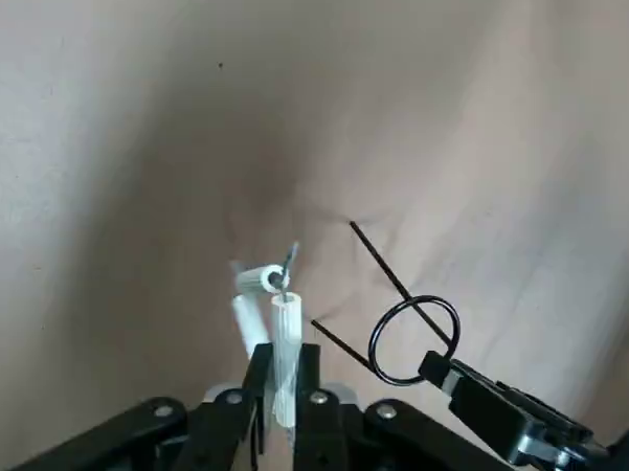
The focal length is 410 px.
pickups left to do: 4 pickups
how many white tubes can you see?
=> three
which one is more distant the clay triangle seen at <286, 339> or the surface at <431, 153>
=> The surface at <431, 153>
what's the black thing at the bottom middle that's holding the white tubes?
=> a robot gripper
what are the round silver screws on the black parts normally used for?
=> fastening parts together
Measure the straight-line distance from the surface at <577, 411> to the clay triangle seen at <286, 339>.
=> Approx. 699 millimetres
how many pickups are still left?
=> 4 pickups
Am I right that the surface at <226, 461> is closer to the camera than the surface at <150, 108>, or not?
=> Yes
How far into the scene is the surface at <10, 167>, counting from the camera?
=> Approx. 311 millimetres
